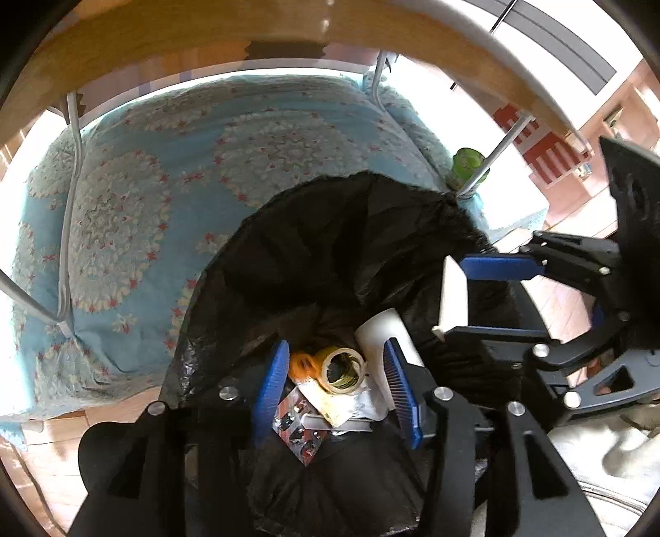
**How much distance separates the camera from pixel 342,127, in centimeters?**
Approximately 38.1 cm.

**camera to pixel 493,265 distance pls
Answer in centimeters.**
14.0 cm or so.

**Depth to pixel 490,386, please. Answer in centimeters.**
Depth: 17.3 cm.

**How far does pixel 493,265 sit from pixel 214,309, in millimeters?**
Somewhere around 160 mm.

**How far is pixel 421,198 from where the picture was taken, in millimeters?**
That's 157 mm.

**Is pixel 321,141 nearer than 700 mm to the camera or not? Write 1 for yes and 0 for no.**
1

